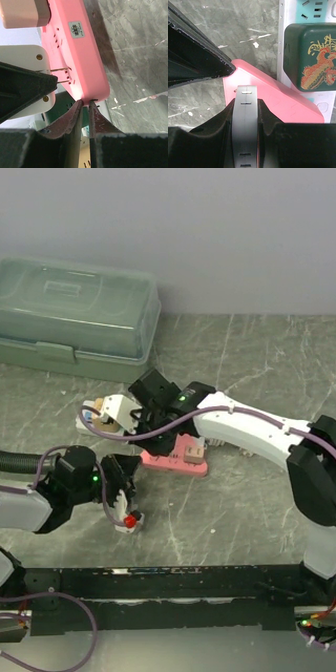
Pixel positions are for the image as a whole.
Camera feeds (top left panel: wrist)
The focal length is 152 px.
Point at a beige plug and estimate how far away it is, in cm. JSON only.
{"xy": [22, 12], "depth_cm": 15.6}
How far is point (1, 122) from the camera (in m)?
0.117
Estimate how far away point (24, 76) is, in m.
0.127
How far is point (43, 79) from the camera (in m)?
0.135
